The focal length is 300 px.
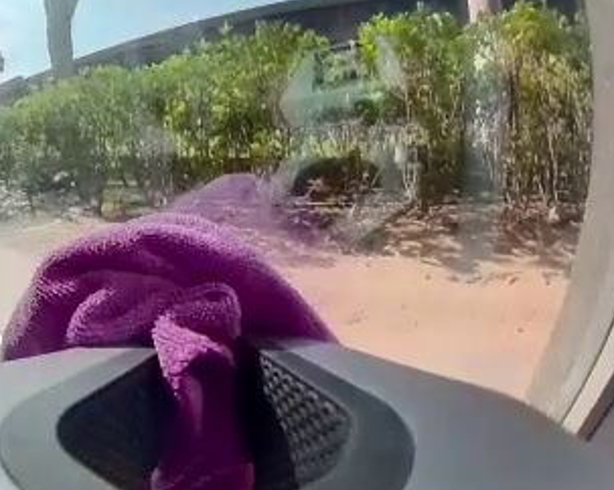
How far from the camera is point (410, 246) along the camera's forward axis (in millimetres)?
940

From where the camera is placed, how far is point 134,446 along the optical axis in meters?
0.075

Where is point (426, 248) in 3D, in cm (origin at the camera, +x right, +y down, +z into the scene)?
(34.9, 1.5, 92.2)

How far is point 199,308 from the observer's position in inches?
3.64

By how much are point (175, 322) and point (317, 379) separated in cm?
4.5

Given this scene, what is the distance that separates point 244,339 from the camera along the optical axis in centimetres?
9.5

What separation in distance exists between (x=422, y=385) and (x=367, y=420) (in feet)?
0.063

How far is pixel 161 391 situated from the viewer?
0.087 m

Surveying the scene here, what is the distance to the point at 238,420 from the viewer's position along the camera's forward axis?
0.097 m

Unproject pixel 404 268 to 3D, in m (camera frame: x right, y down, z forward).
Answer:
(0.248, 0.062, 0.814)

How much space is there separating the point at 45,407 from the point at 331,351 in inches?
2.94

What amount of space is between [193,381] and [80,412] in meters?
0.036

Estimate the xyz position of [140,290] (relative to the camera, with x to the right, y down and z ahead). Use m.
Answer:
(-0.053, 0.017, 0.092)

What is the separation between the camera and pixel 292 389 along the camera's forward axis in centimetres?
8.0

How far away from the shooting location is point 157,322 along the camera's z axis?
8.9cm

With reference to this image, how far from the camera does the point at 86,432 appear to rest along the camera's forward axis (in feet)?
0.177
